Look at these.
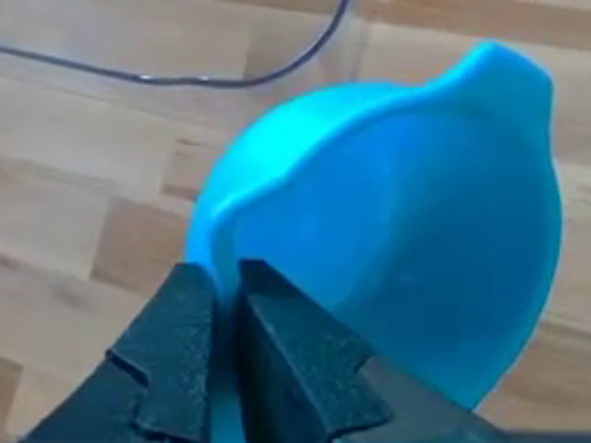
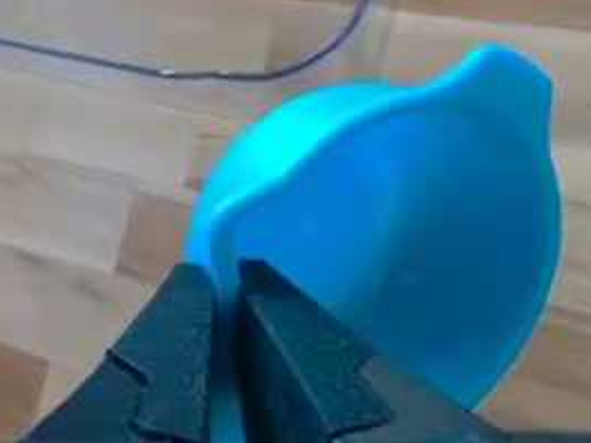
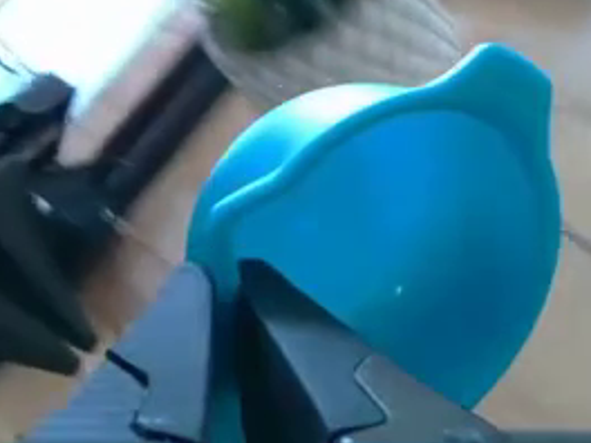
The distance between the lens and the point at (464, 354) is 6 in.
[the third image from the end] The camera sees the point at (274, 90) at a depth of 12 in.
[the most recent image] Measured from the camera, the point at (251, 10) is 16 in away.
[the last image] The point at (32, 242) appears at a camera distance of 11 in.
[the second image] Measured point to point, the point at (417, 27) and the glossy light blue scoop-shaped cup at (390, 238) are 7 in apart.
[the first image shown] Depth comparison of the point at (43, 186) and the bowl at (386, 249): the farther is the point at (43, 186).
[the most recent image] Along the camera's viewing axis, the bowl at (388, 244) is 5 in out.
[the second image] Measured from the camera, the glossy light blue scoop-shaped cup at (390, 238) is 6 in away.
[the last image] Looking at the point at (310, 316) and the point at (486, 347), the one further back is the point at (486, 347).
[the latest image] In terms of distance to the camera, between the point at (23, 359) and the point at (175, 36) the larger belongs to the point at (175, 36).
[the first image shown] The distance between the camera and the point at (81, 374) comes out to 12 in.
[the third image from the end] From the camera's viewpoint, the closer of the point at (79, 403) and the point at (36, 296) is the point at (79, 403).
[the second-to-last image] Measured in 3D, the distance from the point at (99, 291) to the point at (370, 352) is 10 in.
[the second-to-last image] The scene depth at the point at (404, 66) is 12 in.
